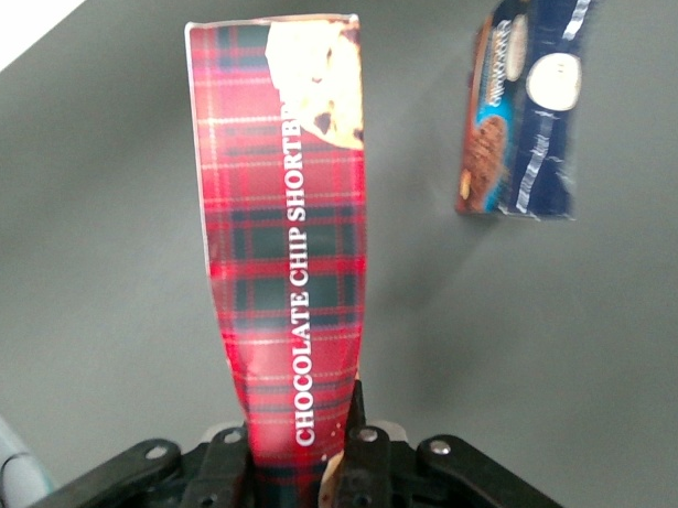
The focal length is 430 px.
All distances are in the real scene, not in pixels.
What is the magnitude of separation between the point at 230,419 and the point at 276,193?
0.351 metres

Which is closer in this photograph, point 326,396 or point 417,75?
point 326,396

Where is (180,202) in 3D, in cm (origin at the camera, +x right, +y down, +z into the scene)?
(-14.0, -4.6, 37.8)

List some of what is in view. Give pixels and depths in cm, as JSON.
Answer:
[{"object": "red cookie box", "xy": [284, 241], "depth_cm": 10.0}]

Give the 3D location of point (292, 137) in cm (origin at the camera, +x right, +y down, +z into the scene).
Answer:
(-1.1, -2.6, 9.7)

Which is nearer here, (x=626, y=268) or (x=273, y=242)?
(x=273, y=242)

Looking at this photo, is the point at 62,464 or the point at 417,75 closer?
the point at 417,75

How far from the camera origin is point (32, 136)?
376 millimetres

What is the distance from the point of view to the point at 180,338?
15.34 inches

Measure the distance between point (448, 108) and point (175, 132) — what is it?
0.772 ft

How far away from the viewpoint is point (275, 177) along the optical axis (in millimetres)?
98

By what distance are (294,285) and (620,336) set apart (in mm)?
381

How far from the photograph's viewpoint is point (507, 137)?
0.903 ft

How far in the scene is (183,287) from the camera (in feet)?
1.262

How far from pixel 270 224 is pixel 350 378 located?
0.142 feet

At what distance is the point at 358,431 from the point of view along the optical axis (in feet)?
0.385

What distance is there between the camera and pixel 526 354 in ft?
1.248

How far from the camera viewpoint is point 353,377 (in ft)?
0.355
